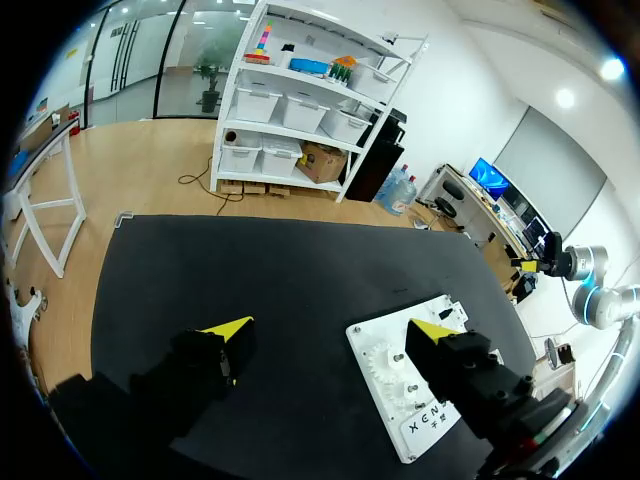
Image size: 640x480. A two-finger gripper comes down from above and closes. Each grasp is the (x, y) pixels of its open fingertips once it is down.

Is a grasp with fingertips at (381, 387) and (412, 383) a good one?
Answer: Yes

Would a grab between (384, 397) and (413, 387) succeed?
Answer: Yes

